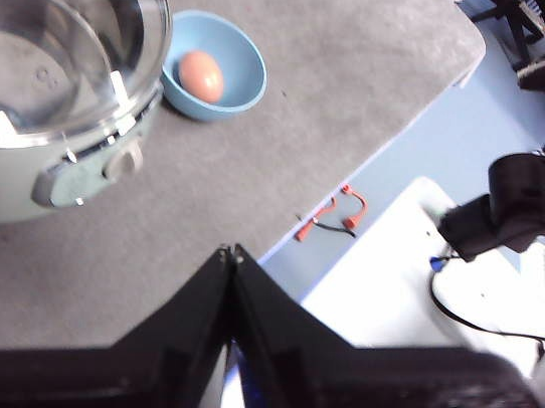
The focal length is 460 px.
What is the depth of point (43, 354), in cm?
5.7
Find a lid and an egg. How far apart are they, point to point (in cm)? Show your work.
Lid: pixel (36, 25), depth ≈ 39.6 cm
Egg: pixel (199, 71), depth ≈ 46.5 cm
Offset in the image plane ≈ 13.8 cm
Depth offset = 46.5 − 39.6 = 6.9 cm
Distance = √(offset in the image plane² + depth offset²) = √(13.8² + 6.9²) = 15.4 cm
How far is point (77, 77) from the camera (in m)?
0.398
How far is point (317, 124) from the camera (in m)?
0.551
